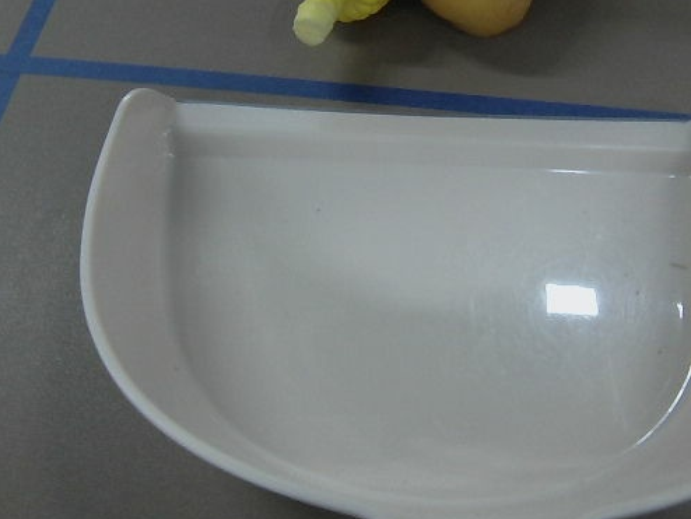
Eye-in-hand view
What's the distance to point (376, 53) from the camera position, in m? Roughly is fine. 0.29 meters.
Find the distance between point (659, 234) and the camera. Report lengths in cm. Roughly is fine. 24 centimeters.
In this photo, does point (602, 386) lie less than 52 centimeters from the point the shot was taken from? Yes.
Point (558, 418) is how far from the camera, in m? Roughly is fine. 0.21 meters.
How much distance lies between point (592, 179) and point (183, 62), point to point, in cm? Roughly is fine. 18 centimeters.
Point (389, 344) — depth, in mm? 227 millimeters.
